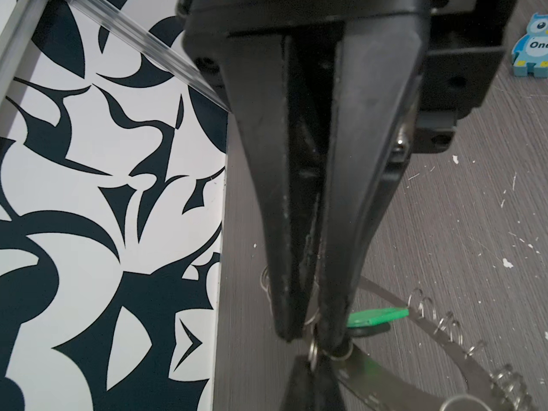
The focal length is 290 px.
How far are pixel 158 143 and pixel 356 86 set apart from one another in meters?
0.681

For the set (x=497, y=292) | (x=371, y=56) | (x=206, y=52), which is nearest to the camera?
(x=371, y=56)

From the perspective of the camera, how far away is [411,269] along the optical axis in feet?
1.175

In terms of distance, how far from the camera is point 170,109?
735 millimetres

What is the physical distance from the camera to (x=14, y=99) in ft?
1.707

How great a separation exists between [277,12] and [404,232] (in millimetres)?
360

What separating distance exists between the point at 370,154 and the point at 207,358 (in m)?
0.633

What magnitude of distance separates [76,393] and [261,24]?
1.847ft

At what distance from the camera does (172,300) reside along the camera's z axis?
0.596 m

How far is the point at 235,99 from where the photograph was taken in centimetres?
8.1

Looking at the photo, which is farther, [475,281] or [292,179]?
[475,281]

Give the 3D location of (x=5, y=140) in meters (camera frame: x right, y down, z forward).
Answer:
(-0.404, -0.092, 0.497)

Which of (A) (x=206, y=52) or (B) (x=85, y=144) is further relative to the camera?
(B) (x=85, y=144)

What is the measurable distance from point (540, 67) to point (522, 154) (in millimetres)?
97

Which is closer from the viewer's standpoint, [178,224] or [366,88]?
[366,88]

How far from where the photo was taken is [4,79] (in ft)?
1.586

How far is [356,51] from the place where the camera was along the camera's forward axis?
0.223 ft

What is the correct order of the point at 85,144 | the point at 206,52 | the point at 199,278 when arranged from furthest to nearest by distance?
the point at 199,278
the point at 85,144
the point at 206,52

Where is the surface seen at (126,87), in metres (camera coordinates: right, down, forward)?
(-0.312, -0.238, 0.668)

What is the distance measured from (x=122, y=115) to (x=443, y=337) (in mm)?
681

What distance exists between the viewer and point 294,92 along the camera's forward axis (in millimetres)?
79

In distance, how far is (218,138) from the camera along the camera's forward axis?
0.815 metres

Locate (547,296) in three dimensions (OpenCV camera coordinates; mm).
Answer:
(275, 86, 257)
